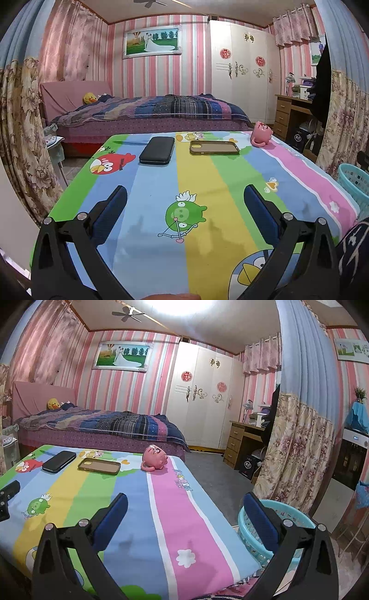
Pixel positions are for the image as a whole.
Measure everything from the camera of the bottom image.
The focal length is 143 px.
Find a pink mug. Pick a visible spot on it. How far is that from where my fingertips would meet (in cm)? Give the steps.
Where the fingertips would meet: pixel (186, 491), depth ≈ 12.9 cm
Pink mug: pixel (156, 460), depth ≈ 48.0 cm
Ahead = object depth - fingertip depth = 48.0 - 12.9 = 35.1 cm
Right of the fingertips ≈ -10.1 cm
Down from the fingertips ≈ -0.6 cm
Distance = √(ahead² + right² + down²) = √(35.1² + (-10.1)² + (-0.6)²) = 36.5 cm
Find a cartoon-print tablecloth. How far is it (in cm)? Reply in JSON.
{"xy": [138, 507], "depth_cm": 28.9}
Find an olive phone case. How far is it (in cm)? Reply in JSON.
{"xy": [100, 466], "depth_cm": 41.6}
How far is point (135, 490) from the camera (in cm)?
35.1
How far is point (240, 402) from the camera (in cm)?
282.6
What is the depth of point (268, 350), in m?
1.803
